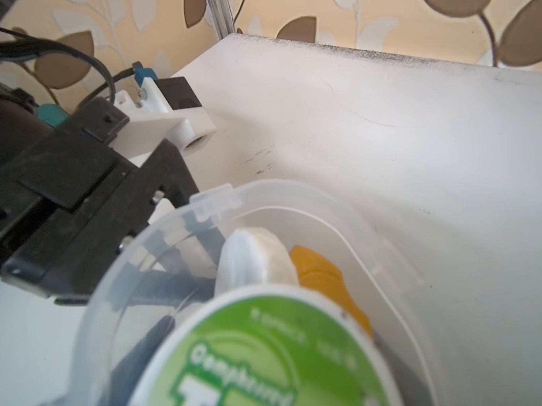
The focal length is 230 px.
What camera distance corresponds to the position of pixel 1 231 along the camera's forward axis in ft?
0.226

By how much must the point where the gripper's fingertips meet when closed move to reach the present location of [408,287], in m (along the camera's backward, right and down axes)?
(-0.081, 0.107, 0.009)

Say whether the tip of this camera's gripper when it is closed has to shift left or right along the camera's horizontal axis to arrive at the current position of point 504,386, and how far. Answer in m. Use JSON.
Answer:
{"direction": "right", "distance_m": 0.139}

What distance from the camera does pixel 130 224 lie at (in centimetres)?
9.0

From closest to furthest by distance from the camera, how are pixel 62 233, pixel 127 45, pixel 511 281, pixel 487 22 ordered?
pixel 62 233 → pixel 511 281 → pixel 487 22 → pixel 127 45

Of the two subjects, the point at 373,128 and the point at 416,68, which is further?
the point at 416,68

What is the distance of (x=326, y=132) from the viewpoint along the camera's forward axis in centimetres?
28.1

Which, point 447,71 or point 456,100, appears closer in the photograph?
point 456,100

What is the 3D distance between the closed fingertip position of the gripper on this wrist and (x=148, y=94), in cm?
13.4

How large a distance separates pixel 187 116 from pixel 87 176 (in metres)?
0.068

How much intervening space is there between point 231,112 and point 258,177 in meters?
0.139

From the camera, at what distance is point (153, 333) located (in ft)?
0.261

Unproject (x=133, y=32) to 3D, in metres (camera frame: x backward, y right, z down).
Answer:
(-0.395, -0.252, -0.291)

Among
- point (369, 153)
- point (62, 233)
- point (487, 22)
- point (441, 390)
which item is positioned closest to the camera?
point (62, 233)

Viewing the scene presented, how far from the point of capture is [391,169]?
23.5cm

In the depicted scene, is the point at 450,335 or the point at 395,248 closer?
the point at 450,335

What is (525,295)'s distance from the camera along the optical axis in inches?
6.43

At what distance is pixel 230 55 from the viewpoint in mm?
457

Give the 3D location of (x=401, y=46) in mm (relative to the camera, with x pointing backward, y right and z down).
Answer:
(-338, 186, -211)

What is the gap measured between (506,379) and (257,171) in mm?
234

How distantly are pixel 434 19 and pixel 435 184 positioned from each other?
0.741 ft

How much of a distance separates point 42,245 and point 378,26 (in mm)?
432

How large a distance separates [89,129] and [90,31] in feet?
1.348

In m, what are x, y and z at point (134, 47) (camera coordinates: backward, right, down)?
(-0.407, -0.257, -0.273)

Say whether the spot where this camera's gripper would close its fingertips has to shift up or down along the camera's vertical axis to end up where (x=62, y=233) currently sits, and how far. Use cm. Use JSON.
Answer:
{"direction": "up", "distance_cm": 3.9}

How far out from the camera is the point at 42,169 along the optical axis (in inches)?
3.07

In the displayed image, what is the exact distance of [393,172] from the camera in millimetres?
234
